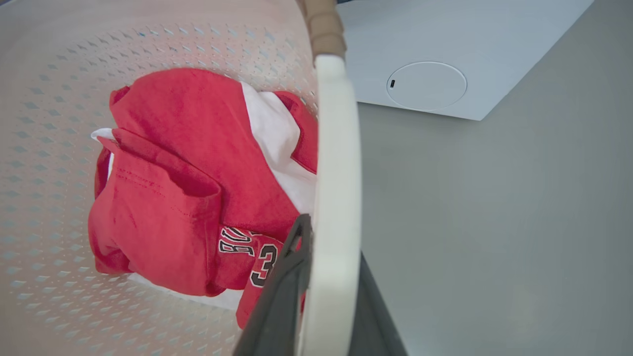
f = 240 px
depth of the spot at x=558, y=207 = 27.5 centimeters
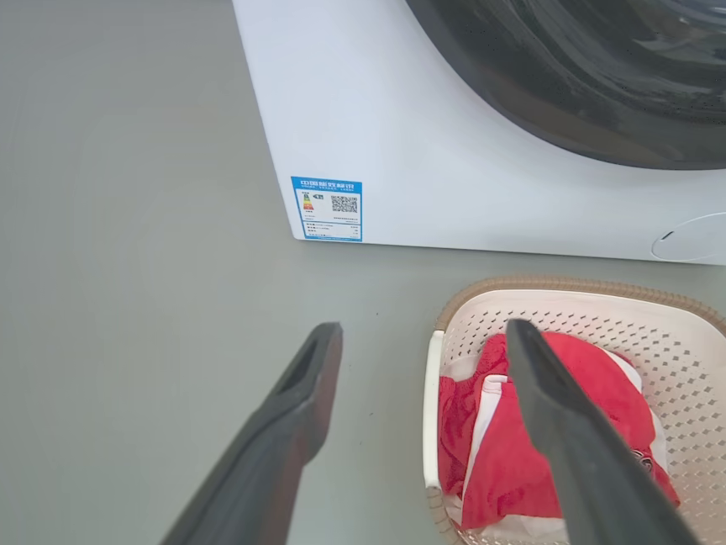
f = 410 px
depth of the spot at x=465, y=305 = 33.3 centimeters
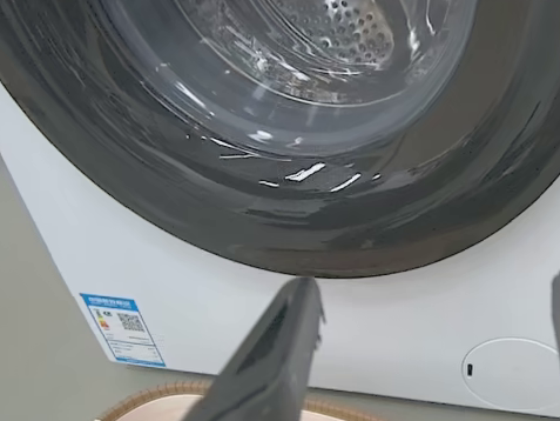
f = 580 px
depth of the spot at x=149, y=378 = 74.0 centimeters
